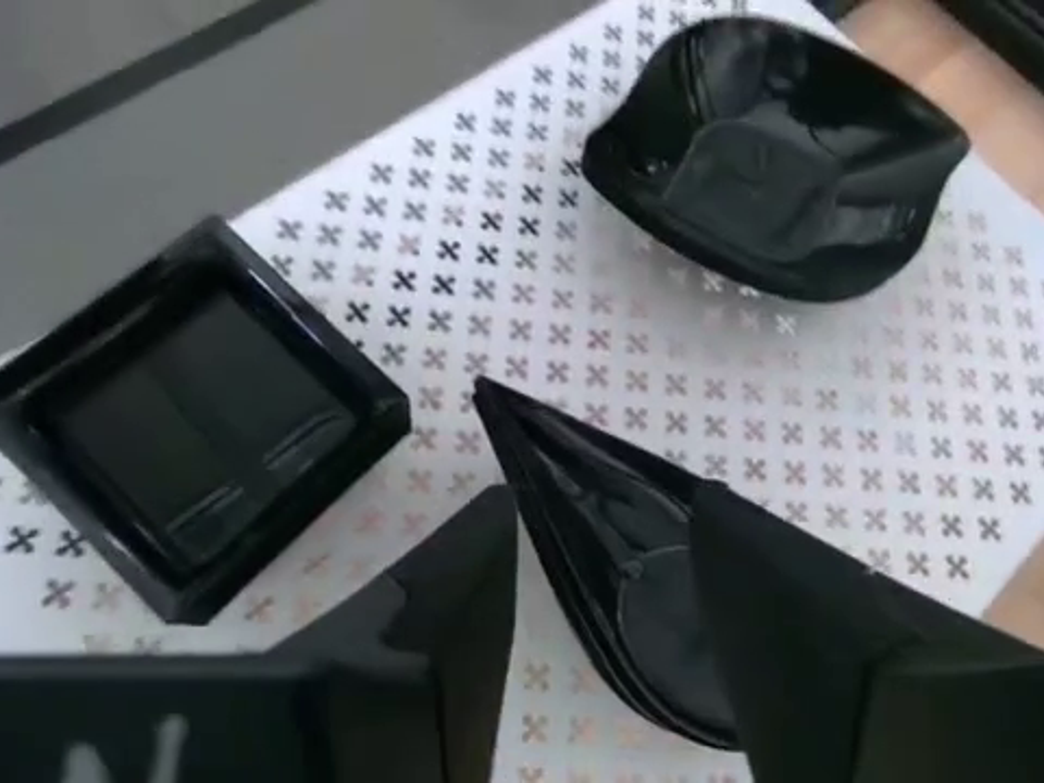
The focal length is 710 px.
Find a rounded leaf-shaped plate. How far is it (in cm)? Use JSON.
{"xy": [779, 142], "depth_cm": 19.8}
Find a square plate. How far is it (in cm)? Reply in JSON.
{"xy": [192, 425], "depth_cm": 15.1}
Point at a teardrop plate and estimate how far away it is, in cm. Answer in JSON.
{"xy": [618, 566], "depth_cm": 14.2}
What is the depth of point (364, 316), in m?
0.191
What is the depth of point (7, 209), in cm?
109.9
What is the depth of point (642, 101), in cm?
19.2
